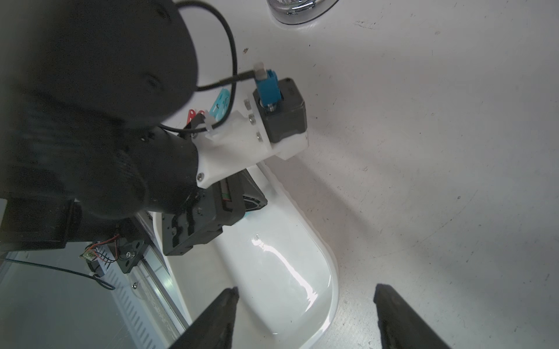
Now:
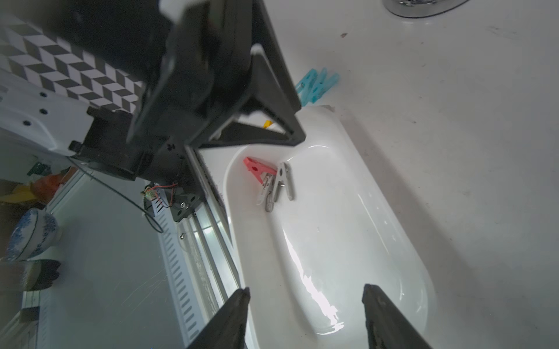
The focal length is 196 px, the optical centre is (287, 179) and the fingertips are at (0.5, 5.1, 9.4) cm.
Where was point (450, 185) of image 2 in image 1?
[350, 165]
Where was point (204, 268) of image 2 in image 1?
[163, 309]
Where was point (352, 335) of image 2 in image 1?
[298, 327]
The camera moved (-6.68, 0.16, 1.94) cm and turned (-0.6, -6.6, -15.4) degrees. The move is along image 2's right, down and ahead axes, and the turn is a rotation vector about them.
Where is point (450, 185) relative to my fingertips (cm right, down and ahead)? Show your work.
Match in image 1: (350, 165)
Lens distortion: small
With the camera's turn undone = (350, 165) rotated by (0.6, 6.6, 15.4) degrees = (378, 183)
Shift in x = 378 - 450 = -72 px
Pixels from centre = 378 - 287 = 91 px
Depth = (focal length * move right - pixels from centre * move ahead) / shift = (196 * (-6.68) - 91 * 1.94) / (-72) = (-1309.28 - 176.54) / (-72) = -1485.82 / (-72) = 20.6 cm
Right of the camera = (x - centre x) * depth / focal length = (450 - 287) * 20.6 / 196 = 17.1 cm
Down from the camera = (y - centre y) * depth / focal length = (185 - 179) * 20.6 / 196 = 0.6 cm
From the fingertips = (right, down, depth) - fingertips = (17.1, 0.6, 20.6) - (0.5, 5.1, 9.4) = (16.6, -4.5, 11.2) cm
If I closed now, would that point be between the fingertips? no
